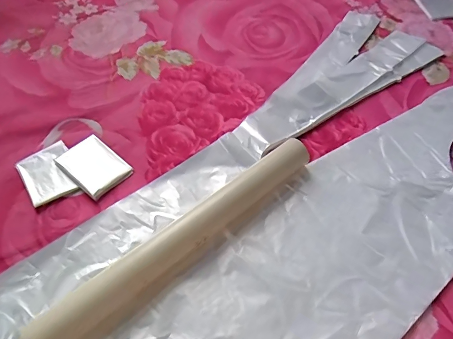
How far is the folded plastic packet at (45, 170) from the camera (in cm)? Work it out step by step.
Endpoints: (18, 172), (68, 149)
Actual span ≈ 7.2 cm
Span in pixels = √((68 − 18)² + (172 − 149)²) = 55 px
Focal length ≈ 350 px
Distance from the camera = focal length × actual span ÷ span in pixels = 350 × 7.2 ÷ 55 = 45.8 cm
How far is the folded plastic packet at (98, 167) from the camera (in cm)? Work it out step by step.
Endpoints: (73, 146), (115, 186)
Actual span ≈ 7.6 cm
Span in pixels = √((115 − 73)² + (186 − 146)²) = 58 px
Distance from the camera = focal length × actual span ÷ span in pixels = 350 × 7.6 ÷ 58 = 45.9 cm
